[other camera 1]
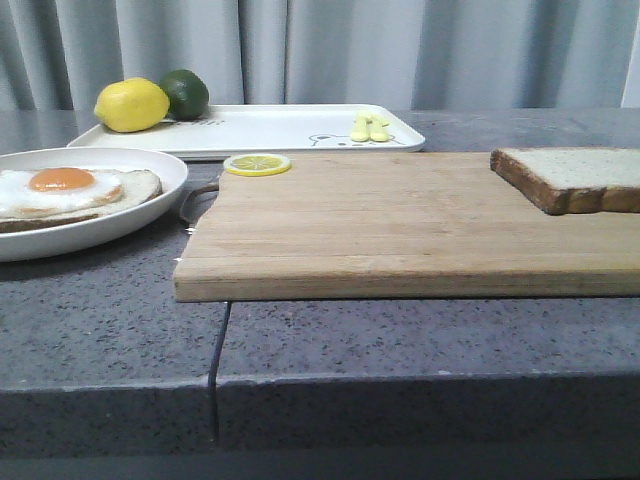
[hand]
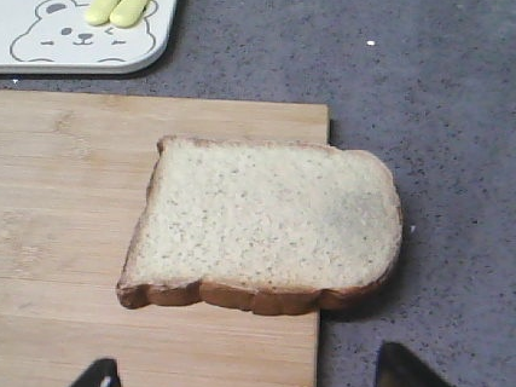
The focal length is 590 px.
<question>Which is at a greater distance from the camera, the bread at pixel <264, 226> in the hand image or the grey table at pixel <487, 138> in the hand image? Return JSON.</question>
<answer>{"result": "grey table"}</answer>
